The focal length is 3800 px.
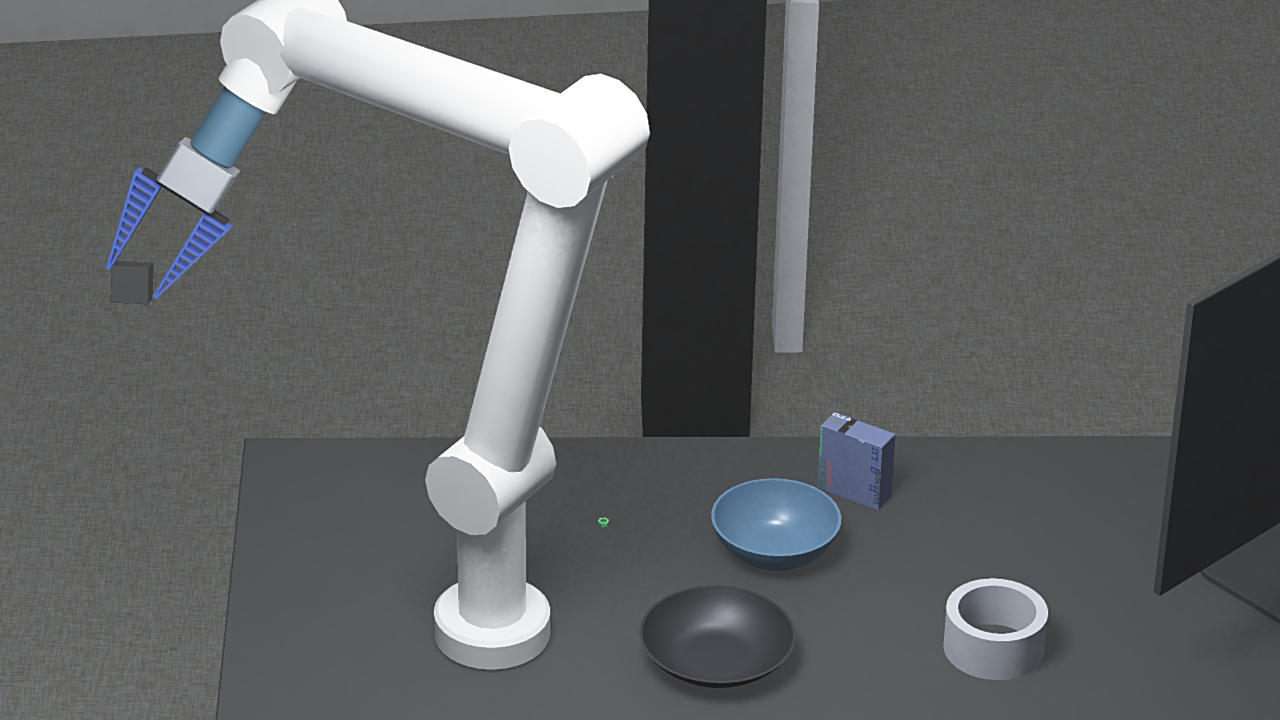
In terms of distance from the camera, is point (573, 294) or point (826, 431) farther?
point (826, 431)

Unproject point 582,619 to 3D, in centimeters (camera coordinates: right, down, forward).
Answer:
(-5.7, 25.5, 374.1)

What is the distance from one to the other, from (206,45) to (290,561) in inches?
100.82

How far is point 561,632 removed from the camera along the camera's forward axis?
372.3cm

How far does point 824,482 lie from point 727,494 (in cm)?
12.5

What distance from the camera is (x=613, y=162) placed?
130.39 inches

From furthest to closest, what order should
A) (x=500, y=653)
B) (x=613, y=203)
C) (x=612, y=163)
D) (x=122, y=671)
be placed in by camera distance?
(x=613, y=203) → (x=122, y=671) → (x=500, y=653) → (x=612, y=163)

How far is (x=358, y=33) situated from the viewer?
11.804 feet

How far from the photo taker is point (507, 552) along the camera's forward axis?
362.3 cm

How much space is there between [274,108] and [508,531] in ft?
1.593

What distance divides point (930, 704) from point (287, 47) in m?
0.883

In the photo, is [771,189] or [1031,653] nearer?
[1031,653]

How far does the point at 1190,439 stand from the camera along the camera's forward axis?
3.535 meters

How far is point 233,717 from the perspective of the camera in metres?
3.608

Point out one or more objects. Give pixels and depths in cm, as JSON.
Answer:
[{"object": "bowl", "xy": [776, 523], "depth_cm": 386.4}, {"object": "cube", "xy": [132, 282], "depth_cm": 375.4}]

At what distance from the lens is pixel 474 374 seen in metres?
5.466

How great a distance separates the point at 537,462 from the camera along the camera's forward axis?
141.44 inches

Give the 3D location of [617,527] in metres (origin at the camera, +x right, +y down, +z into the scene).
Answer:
(-0.023, 0.170, 3.866)
